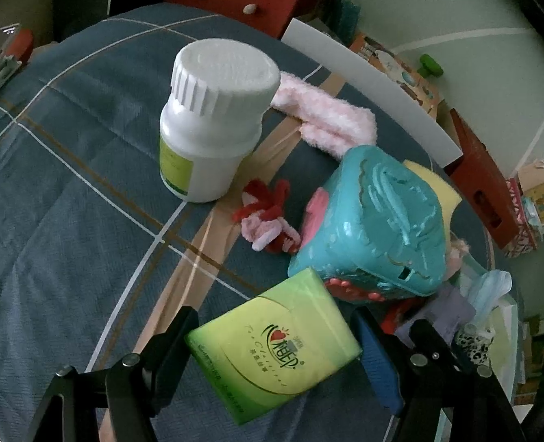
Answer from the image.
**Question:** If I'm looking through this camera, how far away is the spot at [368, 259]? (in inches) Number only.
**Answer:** 4.2

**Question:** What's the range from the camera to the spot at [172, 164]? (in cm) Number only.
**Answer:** 13.3

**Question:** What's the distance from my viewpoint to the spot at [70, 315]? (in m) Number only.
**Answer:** 0.105

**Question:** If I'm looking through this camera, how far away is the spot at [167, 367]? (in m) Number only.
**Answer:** 0.070

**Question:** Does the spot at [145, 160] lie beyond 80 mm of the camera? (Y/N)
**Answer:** Y

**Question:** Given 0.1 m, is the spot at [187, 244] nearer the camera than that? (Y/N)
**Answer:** N

